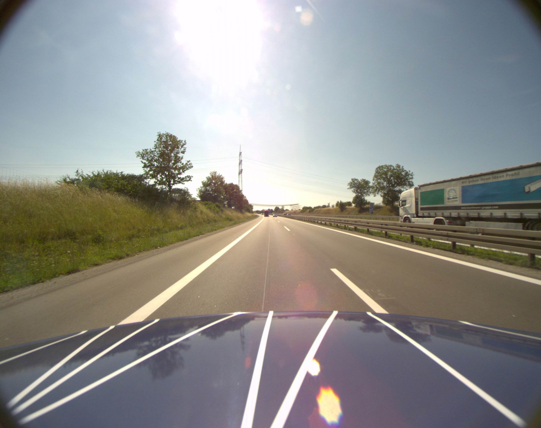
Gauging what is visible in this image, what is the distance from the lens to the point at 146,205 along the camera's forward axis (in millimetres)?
17523

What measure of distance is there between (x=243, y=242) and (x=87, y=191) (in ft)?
40.6

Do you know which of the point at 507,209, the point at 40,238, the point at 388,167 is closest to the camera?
the point at 40,238

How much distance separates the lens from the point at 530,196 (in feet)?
32.5

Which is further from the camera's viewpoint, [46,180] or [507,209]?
[46,180]

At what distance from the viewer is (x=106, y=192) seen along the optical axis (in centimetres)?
1662

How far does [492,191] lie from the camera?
38.1ft

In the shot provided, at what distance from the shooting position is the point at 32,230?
7.42 metres

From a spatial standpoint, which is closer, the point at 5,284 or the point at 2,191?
the point at 5,284

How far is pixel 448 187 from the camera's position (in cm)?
1450

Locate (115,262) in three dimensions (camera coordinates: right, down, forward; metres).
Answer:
(-6.09, 1.80, 7.40)

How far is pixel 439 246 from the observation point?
7739 millimetres

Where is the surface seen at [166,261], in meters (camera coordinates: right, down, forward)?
(-4.04, 1.72, 7.27)

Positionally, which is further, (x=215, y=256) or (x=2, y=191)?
(x=2, y=191)

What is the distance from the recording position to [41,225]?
7.87m

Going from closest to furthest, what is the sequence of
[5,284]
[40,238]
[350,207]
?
[5,284], [40,238], [350,207]

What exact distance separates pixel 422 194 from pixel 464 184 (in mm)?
3907

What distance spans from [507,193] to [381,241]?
26.3ft

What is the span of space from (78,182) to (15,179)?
2.78 m

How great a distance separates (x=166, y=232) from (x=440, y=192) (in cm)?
2203

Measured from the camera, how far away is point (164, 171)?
76.9 feet

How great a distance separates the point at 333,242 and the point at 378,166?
1439 inches

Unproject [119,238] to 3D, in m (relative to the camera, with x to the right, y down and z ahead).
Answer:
(-8.40, 1.22, 10.47)
